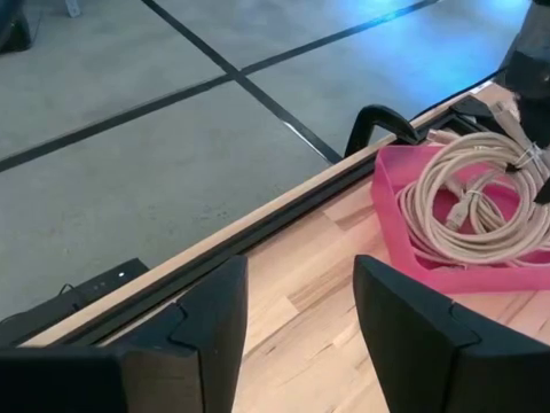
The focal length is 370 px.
Checking: how far is the coil seen at (485, 212) from my camera right now, in m? Use a full sentence.
Answer:
The coil seen at (485, 212) has a depth from the camera of 0.5 meters.
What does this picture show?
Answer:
A robot gripper's dark fingers are over a wooden work surface that holds a pink bin with a coiled pale cable, with a grey floor marked by dark lines beyond.
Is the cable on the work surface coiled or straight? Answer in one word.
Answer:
Coiled
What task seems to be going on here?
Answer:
Handling or sorting cables
I want to know how far point (81, 96) is from the camera. I need it in m. Use a full sentence.
Answer:
Point (81, 96) is at a depth of 2.0 meters.
Which one is closer to the lens, point (307, 132) or point (237, 62), in this image? Use a full sentence.
Answer:
The nearer to the camera, of point (307, 132) and point (237, 62), is point (307, 132).
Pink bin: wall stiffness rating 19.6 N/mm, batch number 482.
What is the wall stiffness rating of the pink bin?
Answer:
19.6 N/mm
